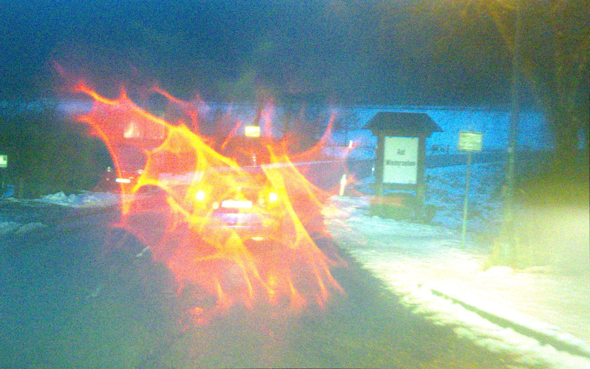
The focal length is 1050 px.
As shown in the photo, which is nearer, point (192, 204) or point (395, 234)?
point (192, 204)

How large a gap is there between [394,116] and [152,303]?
1711cm

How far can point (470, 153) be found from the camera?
19.2 metres

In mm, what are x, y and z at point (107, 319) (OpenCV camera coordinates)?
(-1847, 1373, 10469)

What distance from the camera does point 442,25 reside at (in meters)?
21.4

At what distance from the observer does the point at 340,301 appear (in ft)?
38.5

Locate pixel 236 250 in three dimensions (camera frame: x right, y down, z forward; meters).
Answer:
(-0.97, 1.18, 18.03)

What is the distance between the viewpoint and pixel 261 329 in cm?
984

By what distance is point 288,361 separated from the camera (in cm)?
832

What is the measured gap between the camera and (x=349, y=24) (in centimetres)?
1871

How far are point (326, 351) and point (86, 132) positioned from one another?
93.7 feet

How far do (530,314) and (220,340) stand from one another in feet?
9.93

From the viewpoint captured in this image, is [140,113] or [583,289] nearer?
[583,289]

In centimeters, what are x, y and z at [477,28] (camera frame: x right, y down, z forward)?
(343, -283, 1966)

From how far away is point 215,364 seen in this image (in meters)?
8.21

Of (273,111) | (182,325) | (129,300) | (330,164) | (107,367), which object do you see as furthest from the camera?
(273,111)

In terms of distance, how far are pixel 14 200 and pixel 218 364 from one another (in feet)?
69.9

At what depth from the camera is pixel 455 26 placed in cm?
1856

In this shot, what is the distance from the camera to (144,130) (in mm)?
47076

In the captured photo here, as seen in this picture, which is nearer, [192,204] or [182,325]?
[182,325]

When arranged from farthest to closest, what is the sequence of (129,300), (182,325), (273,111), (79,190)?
(273,111) > (79,190) > (129,300) > (182,325)

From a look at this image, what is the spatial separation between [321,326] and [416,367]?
2.12 m

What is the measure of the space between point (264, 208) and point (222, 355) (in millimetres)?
9553
